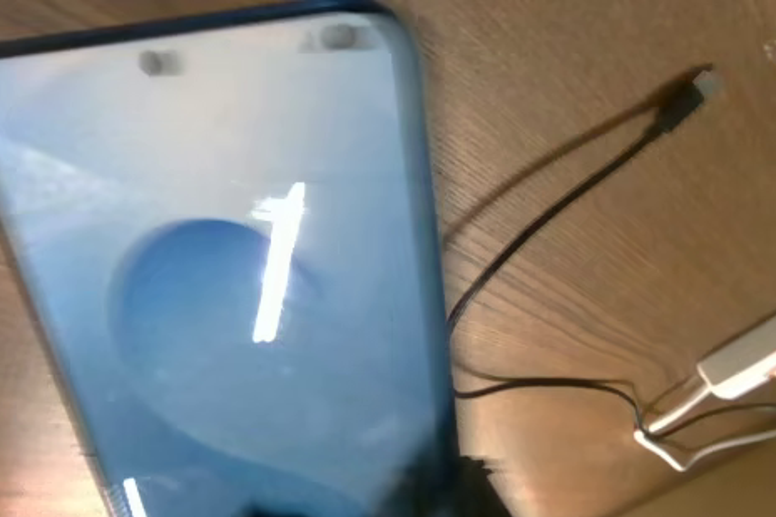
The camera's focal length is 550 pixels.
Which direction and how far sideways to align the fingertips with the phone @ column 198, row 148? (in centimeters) About 7.2 cm left, I think.
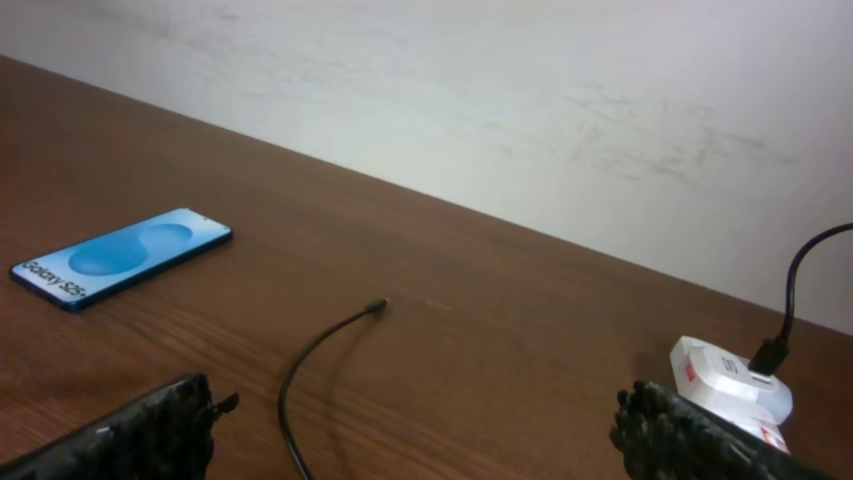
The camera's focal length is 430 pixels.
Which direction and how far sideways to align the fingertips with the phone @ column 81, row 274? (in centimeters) About 27.4 cm left, I think.
